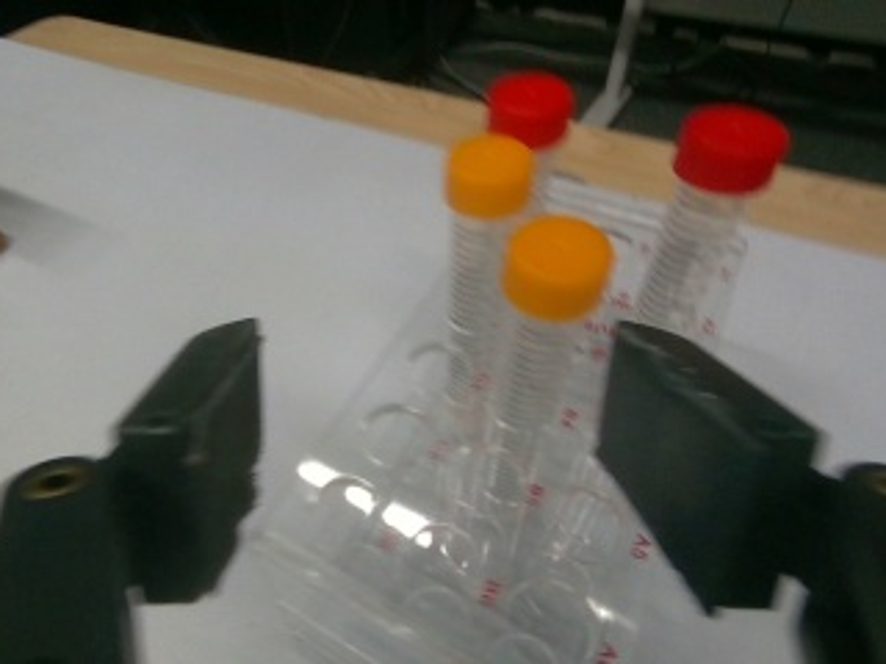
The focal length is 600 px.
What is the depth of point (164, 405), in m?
0.07
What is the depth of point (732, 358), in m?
0.25
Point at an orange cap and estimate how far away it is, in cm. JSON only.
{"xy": [557, 261], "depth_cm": 11.4}
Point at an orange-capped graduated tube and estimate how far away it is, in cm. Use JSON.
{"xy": [488, 159], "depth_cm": 13.8}
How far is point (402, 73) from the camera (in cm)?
164.7
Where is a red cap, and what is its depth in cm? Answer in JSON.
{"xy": [735, 139], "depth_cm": 12.8}
